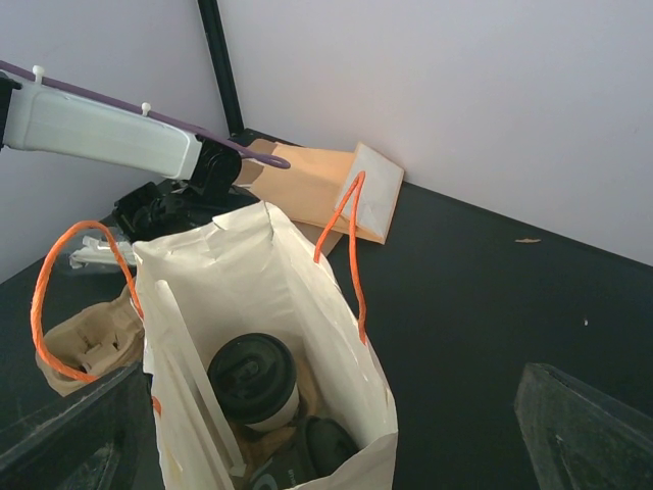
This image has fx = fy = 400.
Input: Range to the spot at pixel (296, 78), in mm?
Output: 821 mm
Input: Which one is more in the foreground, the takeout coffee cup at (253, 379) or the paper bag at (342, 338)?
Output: The paper bag
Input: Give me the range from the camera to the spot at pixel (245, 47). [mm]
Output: 857 mm
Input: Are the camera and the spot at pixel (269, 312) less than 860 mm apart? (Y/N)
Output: Y
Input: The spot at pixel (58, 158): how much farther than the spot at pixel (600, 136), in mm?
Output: 171 mm
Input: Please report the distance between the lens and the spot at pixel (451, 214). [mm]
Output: 716 mm
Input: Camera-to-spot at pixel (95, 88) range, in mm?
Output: 727 mm
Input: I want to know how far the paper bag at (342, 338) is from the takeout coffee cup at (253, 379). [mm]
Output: 121 mm
